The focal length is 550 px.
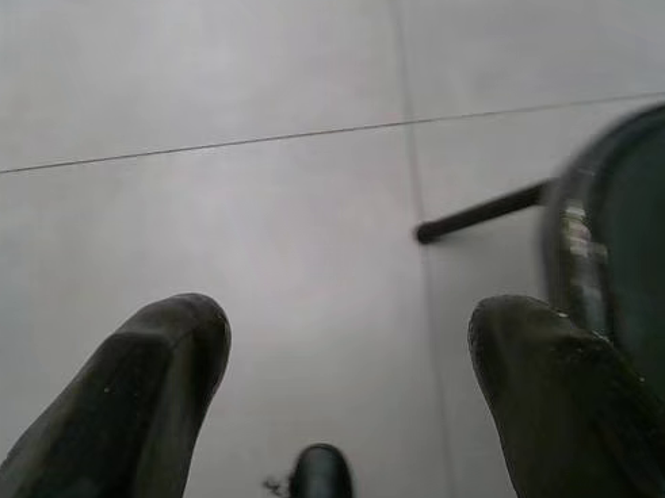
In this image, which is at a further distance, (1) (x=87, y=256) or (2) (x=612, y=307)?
(1) (x=87, y=256)

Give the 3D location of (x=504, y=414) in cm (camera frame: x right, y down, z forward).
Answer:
(2.8, 2.7, 9.1)

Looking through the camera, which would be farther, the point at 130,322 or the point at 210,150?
the point at 210,150

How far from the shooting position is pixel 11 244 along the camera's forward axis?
706 millimetres

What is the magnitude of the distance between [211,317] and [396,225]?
59.9 cm

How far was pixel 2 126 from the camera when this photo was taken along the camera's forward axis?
725mm

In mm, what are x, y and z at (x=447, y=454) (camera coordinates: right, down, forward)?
(135, 241, 646)

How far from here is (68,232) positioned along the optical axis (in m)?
0.702

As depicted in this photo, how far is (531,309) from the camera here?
3.59 inches

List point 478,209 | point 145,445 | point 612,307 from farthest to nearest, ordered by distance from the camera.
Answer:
point 478,209 > point 612,307 > point 145,445

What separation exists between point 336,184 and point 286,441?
32.1cm

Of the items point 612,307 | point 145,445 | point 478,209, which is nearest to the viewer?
point 145,445

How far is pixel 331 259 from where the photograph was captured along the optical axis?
0.682m

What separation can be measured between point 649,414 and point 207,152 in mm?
684

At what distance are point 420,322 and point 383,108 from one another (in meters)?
0.271

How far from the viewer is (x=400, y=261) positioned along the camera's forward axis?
678 millimetres

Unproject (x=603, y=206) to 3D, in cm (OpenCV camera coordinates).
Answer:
(14.3, -2.2, 29.5)

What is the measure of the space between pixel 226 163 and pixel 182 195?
71 mm

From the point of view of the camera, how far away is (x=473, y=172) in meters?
0.688

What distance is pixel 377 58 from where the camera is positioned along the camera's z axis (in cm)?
70.5

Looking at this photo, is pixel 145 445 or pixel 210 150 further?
pixel 210 150

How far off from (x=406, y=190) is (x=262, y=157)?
0.615 feet

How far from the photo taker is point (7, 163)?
71.8 cm
